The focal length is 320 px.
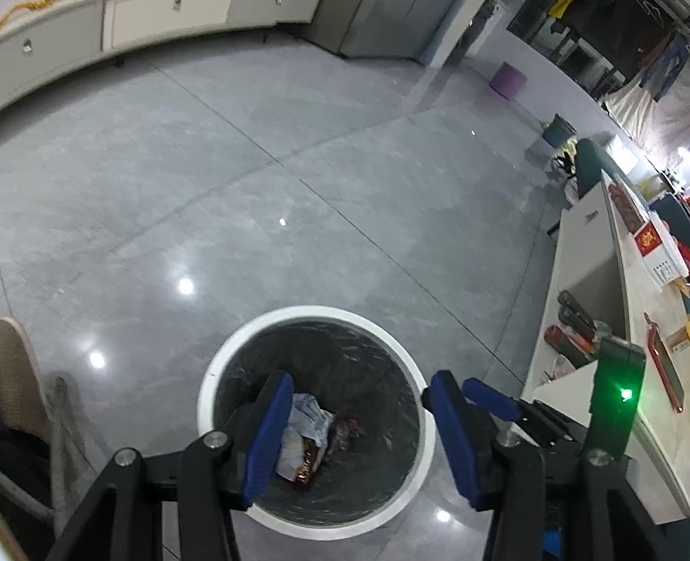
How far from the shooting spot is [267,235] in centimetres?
70.6

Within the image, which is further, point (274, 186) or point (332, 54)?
point (332, 54)

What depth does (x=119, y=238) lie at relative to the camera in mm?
570

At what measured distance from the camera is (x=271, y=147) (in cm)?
87.6

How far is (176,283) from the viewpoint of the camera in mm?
571

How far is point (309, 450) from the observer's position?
0.412 metres

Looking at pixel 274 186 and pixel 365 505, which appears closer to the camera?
pixel 365 505

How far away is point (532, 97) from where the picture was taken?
2.713 metres

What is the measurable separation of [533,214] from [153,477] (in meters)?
1.602

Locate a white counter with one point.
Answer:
[658,311]

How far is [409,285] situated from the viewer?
0.775 meters

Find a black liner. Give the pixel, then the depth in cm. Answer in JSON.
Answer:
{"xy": [349, 363], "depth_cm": 38.9}

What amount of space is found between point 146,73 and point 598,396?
1507mm

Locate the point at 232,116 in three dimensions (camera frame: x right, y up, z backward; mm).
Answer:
(-370, 534, -904)

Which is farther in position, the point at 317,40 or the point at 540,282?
the point at 317,40

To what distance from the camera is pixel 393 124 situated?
1227mm

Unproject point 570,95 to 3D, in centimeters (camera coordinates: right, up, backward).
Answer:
(243.1, 207.8, -243.4)

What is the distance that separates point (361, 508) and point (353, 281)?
20.01 inches

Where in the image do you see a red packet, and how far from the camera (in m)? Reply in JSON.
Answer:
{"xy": [309, 459], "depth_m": 0.405}

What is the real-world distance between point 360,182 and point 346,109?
465 millimetres
